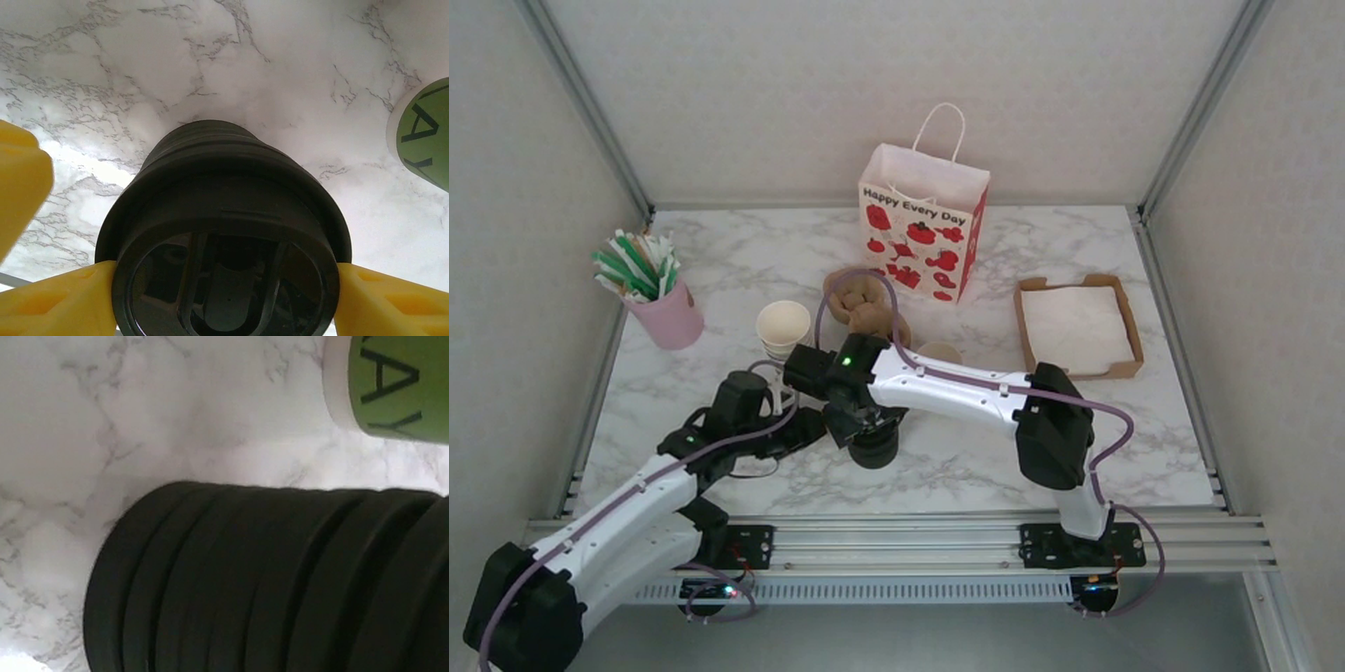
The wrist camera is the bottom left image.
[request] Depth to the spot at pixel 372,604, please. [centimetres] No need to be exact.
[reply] 11 cm
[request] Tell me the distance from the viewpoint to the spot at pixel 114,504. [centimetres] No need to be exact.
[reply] 16 cm
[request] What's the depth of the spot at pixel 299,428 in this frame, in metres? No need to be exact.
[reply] 0.25 m
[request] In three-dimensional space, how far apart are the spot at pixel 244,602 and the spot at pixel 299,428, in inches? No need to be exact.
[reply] 5 in
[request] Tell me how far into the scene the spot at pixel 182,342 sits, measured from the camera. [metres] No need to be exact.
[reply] 0.18 m
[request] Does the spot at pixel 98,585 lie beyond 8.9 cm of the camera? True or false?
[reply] True
